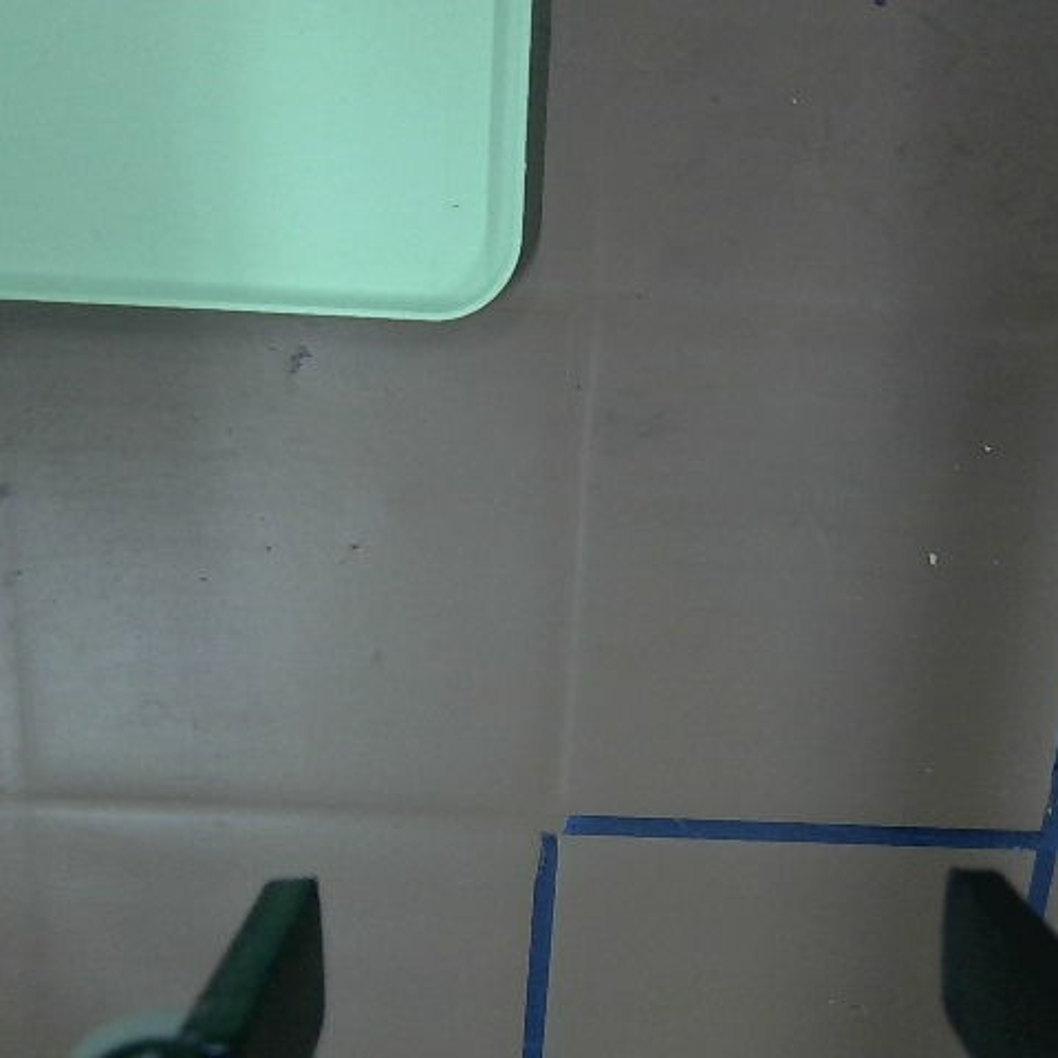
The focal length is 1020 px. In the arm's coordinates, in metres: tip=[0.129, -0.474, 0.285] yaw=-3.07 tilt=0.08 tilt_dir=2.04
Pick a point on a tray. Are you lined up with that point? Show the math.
Tray: at (175, 157)
Spot straight below the gripper: (564, 551)
Gap right in the picture: about -0.150 m
Gap up in the picture: about 0.163 m
Picture right, in the arm's axes = (cos(yaw), sin(yaw)) = (cos(-3.07), sin(-3.07)) = (-0.997, -0.072)
Picture up, in the arm's axes = (-sin(yaw), cos(yaw)) = (0.072, -0.997)
Move = gap right * picture right + gap up * picture up = -0.150 * (-0.997, -0.072) + 0.163 * (0.072, -0.997) = (0.161, -0.152) m
Goal = tip + move = (0.129, -0.474) + (0.161, -0.152) = (0.290, -0.626) m
Length of the move = sqrt(0.161^2 + (-0.152)^2) = 0.221 m
Lined up (within 0.02 m)? 0.221 >= 0.02, so no
